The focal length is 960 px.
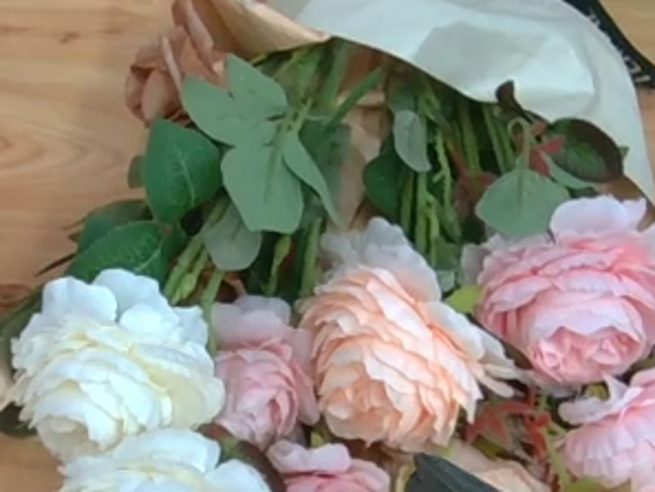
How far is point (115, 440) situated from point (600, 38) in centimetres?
28.3

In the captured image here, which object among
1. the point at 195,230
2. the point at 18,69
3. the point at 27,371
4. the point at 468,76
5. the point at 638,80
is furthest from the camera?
the point at 638,80

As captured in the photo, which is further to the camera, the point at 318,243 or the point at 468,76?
the point at 468,76

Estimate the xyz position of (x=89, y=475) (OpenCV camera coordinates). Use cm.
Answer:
(-7.3, 7.0, 28.2)

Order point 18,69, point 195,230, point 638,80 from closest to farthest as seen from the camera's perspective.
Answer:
1. point 195,230
2. point 18,69
3. point 638,80

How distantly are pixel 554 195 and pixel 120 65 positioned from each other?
0.693 ft

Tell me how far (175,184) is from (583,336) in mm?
148

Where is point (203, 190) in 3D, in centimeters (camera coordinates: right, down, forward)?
(-4.5, -2.0, 34.3)

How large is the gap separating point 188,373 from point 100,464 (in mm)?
42

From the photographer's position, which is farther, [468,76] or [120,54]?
[120,54]

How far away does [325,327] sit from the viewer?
1.068 feet

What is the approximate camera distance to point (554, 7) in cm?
45.8

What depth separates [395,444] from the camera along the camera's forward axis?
13.11 inches

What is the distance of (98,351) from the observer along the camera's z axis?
11.72 inches

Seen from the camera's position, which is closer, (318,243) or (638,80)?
(318,243)

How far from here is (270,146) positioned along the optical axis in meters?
0.36

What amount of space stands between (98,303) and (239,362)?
5.8 cm

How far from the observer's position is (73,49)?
461 mm

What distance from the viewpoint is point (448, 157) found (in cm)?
42.6

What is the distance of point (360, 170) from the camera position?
1.375 feet

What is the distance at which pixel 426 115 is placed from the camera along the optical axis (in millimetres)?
425

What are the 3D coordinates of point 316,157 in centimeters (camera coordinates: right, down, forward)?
(-0.6, -3.4, 38.5)

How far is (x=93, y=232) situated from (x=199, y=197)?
0.04m
